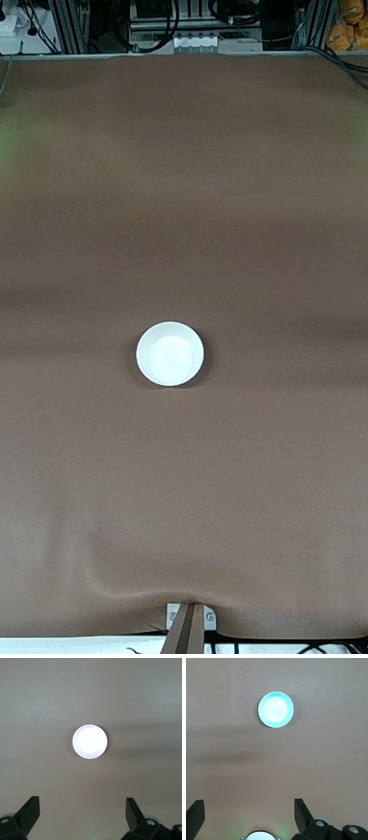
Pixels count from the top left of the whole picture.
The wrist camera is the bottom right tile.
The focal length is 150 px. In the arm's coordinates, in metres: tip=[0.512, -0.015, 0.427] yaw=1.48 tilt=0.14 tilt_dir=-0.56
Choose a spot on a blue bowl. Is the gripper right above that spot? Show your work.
Blue bowl: pixel (275, 710)
Spot straight below the gripper: (262, 734)
Offset right in the image ≈ 0.046 m
Offset up in the image ≈ 0.091 m
Image right, in the arm's axes = (cos(yaw), sin(yaw)) = (cos(1.48), sin(1.48)) = (0.091, 0.996)
Image up, in the arm's axes = (-sin(yaw), cos(yaw)) = (-0.996, 0.091)
Move = offset right × image right + offset up × image up = 0.046 × (0.091, 0.996) + 0.091 × (-0.996, 0.091) = (-0.086, 0.054) m
New position = tip + move = (0.512, -0.015) + (-0.086, 0.054) = (0.426, 0.039) m
Length of the move = √((-0.086)² + 0.054²) = 0.102 m
Lined up (within 0.02 m)? 0.102 ≥ 0.02, so no
